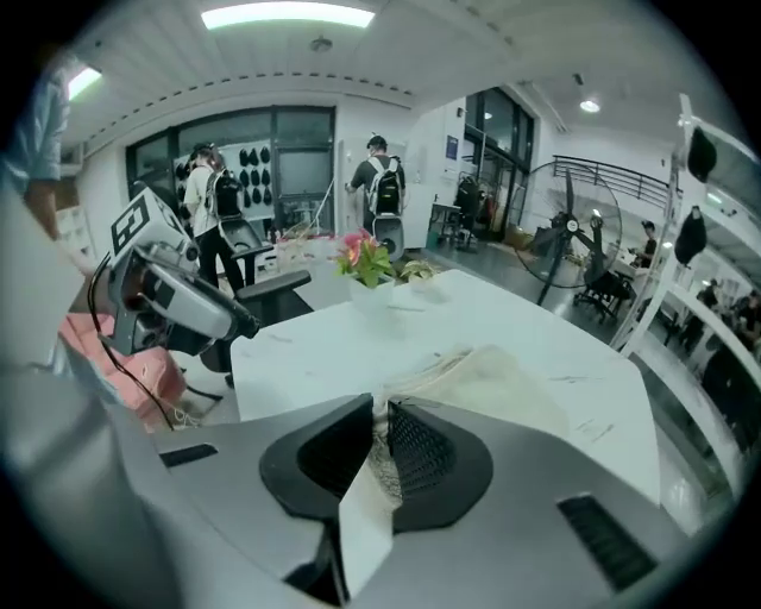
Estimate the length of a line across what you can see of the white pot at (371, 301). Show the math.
Physical size ≈ 7.9 cm
Edge pixels: (351, 297), (392, 295)
Size in the image = √((392 − 351)² + (297 − 295)²) = 41 px
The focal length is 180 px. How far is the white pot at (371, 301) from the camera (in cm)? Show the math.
Depth = focal length × physical size ÷ size in the image = 180 × 7.9 ÷ 41 = 34.7 cm
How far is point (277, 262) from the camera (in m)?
2.303
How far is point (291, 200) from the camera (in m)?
2.430
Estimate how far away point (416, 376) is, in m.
0.232
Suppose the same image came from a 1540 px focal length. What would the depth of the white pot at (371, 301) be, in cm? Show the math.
Depth = focal length × physical size ÷ size in the image = 1540 × 7.9 ÷ 41 = 296.7 cm
